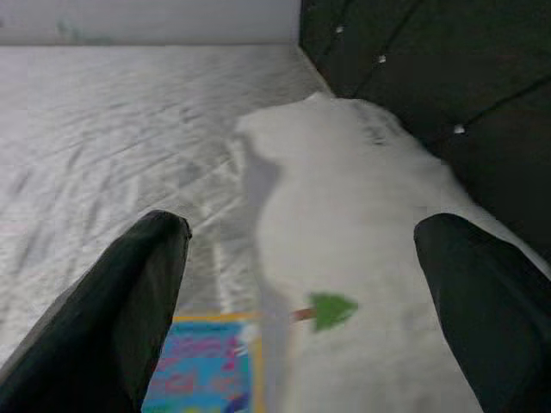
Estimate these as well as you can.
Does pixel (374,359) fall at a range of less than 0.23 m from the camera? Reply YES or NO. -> NO.
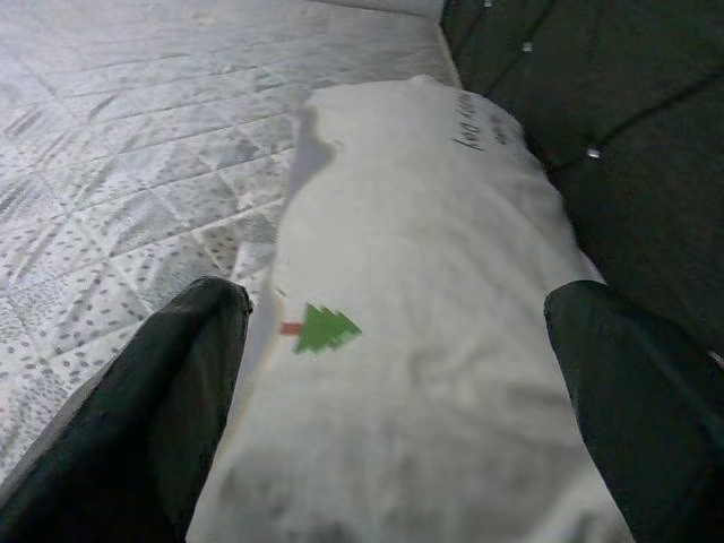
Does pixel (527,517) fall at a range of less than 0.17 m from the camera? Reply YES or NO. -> NO.
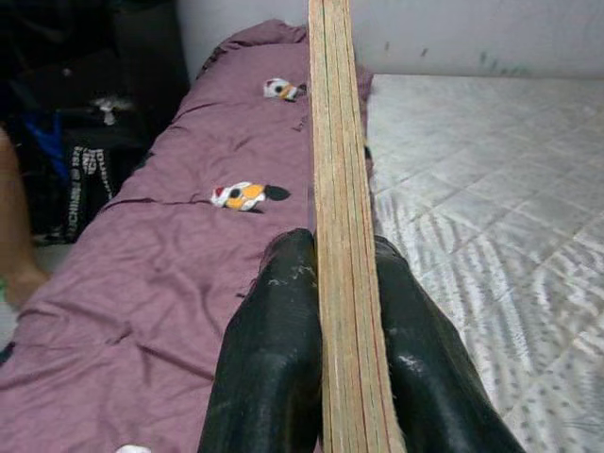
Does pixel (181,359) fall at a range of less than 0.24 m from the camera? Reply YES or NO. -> NO.
